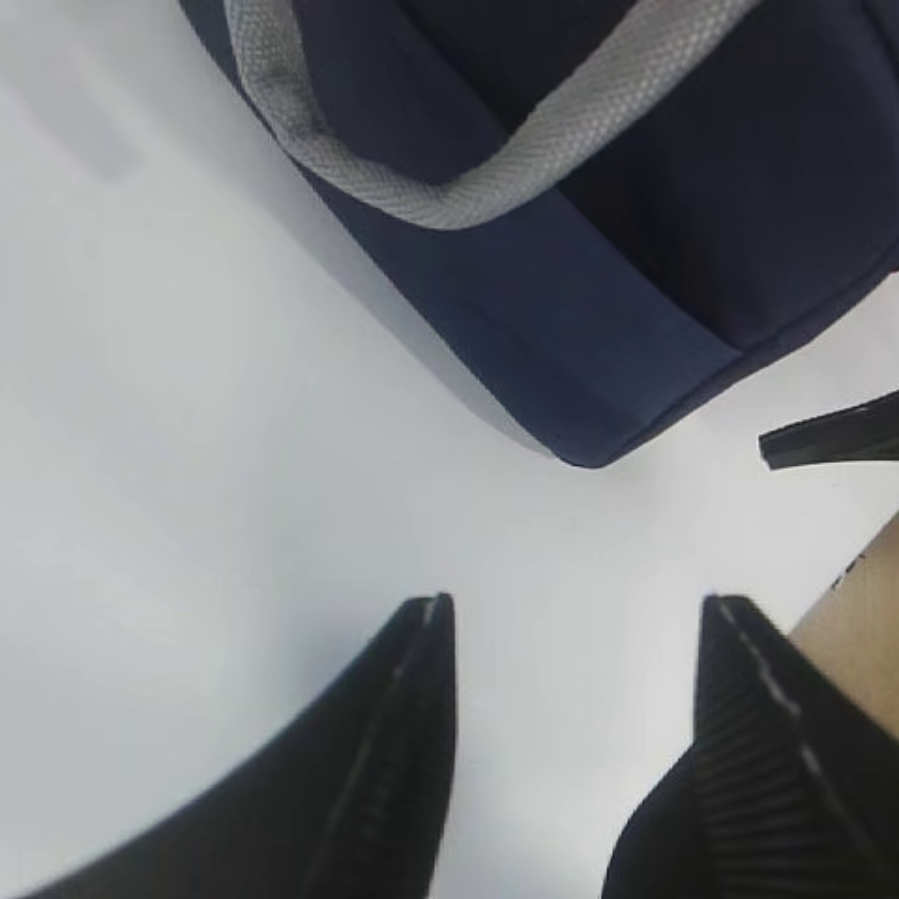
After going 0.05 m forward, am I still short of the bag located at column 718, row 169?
yes

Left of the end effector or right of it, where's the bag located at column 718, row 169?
right

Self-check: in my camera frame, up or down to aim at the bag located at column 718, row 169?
up

